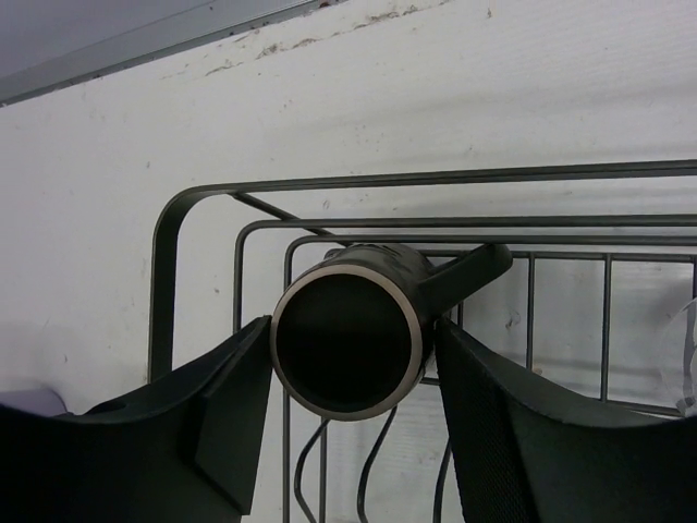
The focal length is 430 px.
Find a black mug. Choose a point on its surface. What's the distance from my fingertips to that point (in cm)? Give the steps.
Where the fingertips would meet: at (353, 320), depth ≈ 14.9 cm
Black mug: at (352, 324), depth ≈ 13.4 cm
Forward = object depth - fingertip depth = 13.4 - 14.9 = -1.5 cm
Right of the fingertips ≈ 0.0 cm
Down from the fingertips ≈ -0.1 cm
Distance = √(forward² + right² + down²) = √((-1.5)² + 0.0² + (-0.1)²) = 1.5 cm
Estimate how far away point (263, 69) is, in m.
0.265
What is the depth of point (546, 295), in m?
0.205
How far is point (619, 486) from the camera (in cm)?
4.9
